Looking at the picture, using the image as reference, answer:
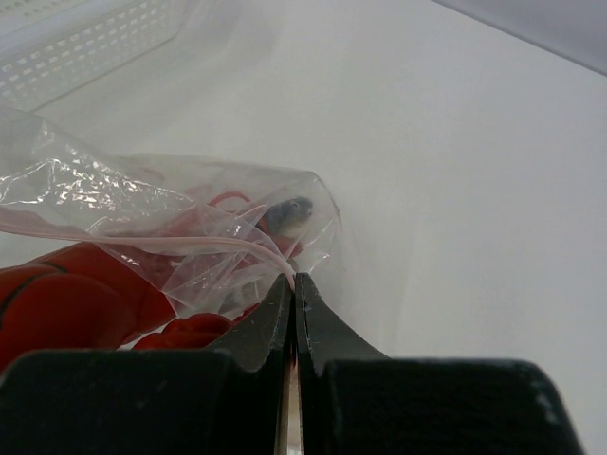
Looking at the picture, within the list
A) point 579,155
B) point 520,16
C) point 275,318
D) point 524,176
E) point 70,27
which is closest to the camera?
point 275,318

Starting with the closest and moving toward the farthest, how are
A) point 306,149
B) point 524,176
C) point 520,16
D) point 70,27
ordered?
point 70,27
point 306,149
point 524,176
point 520,16

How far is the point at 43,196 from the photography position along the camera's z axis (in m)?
0.281

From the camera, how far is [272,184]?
1.143 feet

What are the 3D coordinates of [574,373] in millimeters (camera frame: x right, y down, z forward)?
(259, 136, 351)

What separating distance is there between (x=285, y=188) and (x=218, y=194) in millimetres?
63

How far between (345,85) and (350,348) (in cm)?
38.4

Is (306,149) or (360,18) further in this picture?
(360,18)

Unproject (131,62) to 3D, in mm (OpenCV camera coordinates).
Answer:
(-171, -168, 366)

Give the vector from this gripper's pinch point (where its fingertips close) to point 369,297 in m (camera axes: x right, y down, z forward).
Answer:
(0.063, 0.040, 0.186)

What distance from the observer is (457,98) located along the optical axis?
0.440m

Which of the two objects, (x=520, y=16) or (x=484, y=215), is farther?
(x=520, y=16)

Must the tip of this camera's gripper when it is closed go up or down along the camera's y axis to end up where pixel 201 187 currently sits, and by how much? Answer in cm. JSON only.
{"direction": "up", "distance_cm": 5.9}

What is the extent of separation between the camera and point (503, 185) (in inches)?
16.10

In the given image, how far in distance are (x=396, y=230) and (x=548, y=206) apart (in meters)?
0.193

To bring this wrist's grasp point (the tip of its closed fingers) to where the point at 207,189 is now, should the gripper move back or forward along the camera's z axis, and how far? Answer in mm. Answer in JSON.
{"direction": "forward", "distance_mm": 180}

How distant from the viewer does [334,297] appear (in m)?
0.328

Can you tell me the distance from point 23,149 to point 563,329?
1.686 feet

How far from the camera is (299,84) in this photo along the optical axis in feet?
1.312

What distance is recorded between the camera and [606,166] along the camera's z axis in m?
0.453

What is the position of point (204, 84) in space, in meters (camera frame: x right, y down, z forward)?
(-0.101, -0.148, 0.376)

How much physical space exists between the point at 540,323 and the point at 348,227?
0.694ft

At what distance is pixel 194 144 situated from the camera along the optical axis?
0.352 metres

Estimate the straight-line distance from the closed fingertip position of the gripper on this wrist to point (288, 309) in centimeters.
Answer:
4.4

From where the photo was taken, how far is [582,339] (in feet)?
1.197

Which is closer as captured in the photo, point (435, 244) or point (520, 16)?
point (435, 244)

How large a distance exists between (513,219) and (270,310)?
0.378 m
